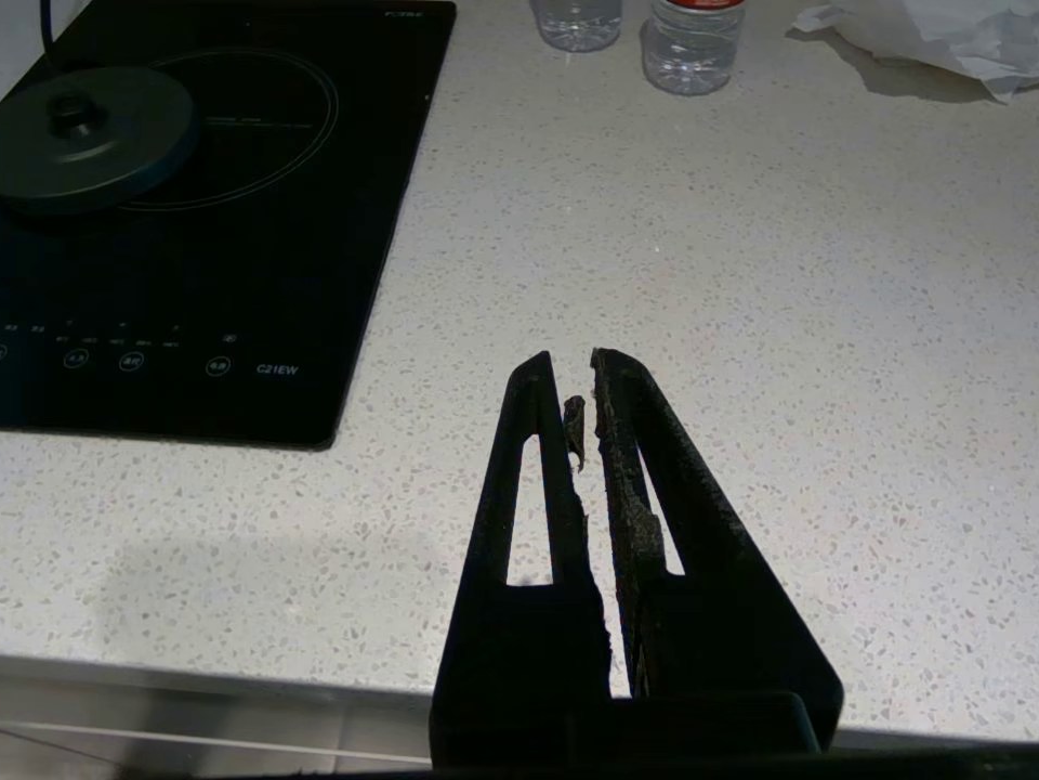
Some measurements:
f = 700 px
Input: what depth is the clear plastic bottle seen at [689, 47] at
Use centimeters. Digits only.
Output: 45.0
